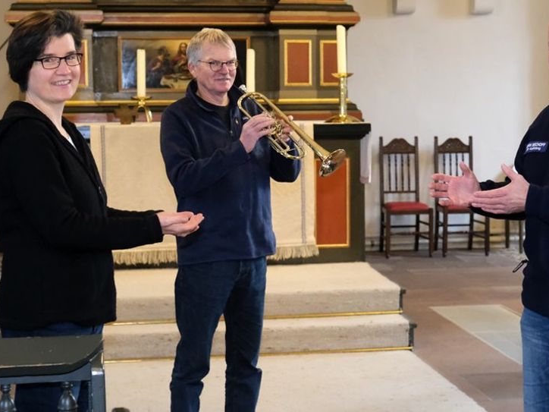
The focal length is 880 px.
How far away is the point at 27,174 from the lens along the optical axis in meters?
2.21

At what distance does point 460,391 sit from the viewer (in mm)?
4259

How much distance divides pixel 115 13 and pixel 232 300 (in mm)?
4640

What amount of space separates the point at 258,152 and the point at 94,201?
0.97 metres

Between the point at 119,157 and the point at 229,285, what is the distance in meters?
2.73

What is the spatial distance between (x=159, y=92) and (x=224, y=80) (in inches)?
177

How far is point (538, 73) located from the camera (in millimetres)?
9363

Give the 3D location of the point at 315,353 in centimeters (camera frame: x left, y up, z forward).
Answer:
(-23, -83, 499)

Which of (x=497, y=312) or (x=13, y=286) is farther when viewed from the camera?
(x=497, y=312)

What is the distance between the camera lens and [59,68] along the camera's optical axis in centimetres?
231

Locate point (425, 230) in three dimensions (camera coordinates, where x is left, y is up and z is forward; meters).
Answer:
(-1.62, -0.26, 9.43)

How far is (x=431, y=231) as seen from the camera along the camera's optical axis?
868cm

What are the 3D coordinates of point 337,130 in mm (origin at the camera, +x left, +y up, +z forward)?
(-423, 513, 5974)

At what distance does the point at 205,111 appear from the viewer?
318cm

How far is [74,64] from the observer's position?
234 centimetres

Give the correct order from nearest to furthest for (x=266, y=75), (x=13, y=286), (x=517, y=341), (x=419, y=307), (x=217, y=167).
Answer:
(x=13, y=286), (x=217, y=167), (x=517, y=341), (x=419, y=307), (x=266, y=75)

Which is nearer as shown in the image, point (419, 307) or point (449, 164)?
point (419, 307)

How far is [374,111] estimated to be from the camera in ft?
30.1

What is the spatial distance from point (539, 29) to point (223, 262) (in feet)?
23.6

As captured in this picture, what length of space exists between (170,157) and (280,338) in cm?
214

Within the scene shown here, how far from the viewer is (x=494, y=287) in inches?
278

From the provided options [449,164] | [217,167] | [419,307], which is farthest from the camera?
[449,164]

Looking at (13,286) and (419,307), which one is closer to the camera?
(13,286)
